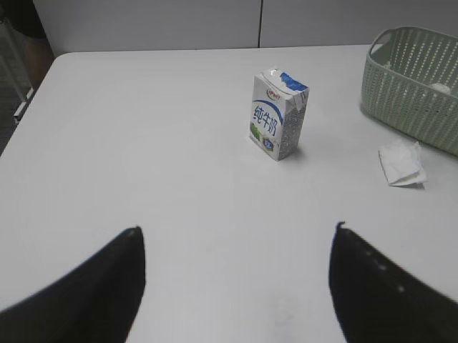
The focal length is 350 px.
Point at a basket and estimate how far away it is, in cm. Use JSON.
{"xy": [416, 85], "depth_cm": 45.4}
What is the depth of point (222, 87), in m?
0.607
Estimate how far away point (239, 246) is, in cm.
39.2
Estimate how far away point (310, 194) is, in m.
0.445
